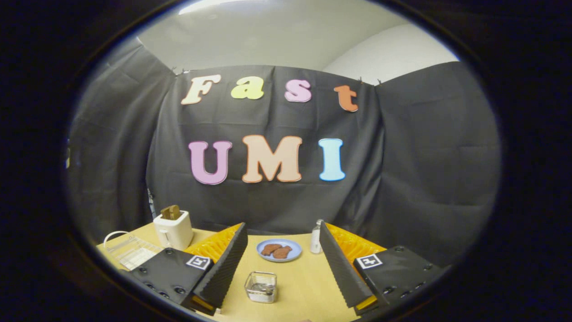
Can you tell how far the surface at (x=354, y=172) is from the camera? 91.7 cm
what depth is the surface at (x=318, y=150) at 96.1 cm
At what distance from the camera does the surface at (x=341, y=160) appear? 95.0 cm
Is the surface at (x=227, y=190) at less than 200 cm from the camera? yes
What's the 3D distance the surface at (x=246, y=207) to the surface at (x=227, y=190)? 17.0 cm
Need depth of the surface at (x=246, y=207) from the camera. 86.8 cm
